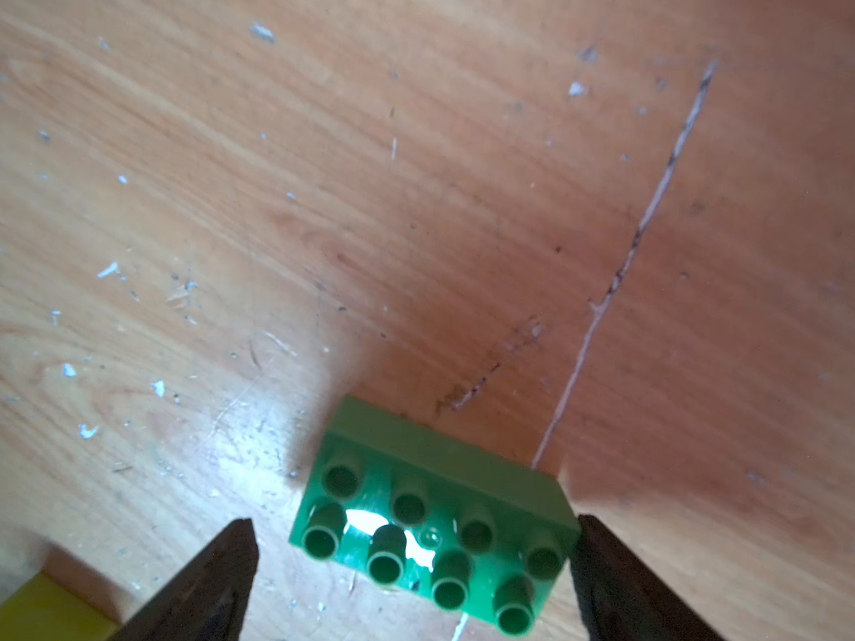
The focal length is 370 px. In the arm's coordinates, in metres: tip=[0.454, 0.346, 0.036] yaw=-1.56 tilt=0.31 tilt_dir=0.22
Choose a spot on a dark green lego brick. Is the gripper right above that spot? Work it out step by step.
Dark green lego brick: pixel (457, 526)
Spot straight below the gripper: (417, 539)
Offset right in the picture ~ 0.009 m
Offset up in the picture ~ 0.010 m
Picture right, in the arm's axes = (cos(yaw), sin(yaw)) = (cos(-1.56), sin(-1.56)) = (0.011, -1.000)
Picture up, in the arm's axes = (-sin(yaw), cos(yaw)) = (1.000, 0.011)
Move = offset right * picture right + offset up * picture up = 0.009 * (0.011, -1.000) + 0.010 * (1.000, 0.011) = (0.010, -0.009) m
Target = tip + move = (0.454, 0.346) + (0.010, -0.009) = (0.464, 0.337) m
Length of the move = sqrt(0.010**2 + (-0.009)**2) = 0.013 m
Lined up (within 0.02 m)? 0.013 < 0.02, so yes
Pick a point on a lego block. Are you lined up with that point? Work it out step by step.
Lego block: pixel (45, 629)
Spot straight below the gripper: (417, 539)
Offset right in the picture ~ -0.117 m
Offset up in the picture ~ -0.042 m
Picture right, in the arm's axes = (cos(yaw), sin(yaw)) = (cos(-1.56), sin(-1.56)) = (0.011, -1.000)
Picture up, in the arm's axes = (-sin(yaw), cos(yaw)) = (1.000, 0.011)
Move = offset right * picture right + offset up * picture up = -0.117 * (0.011, -1.000) + (-0.042) * (1.000, 0.011) = (-0.043, 0.117) m
Target = tip + move = (0.454, 0.346) + (-0.043, 0.117) = (0.411, 0.463) m
Length of the move = sqrt((-0.043)**2 + 0.117**2) = 0.125 m
Lined up (within 0.02 m)? 0.125 >= 0.02, so no
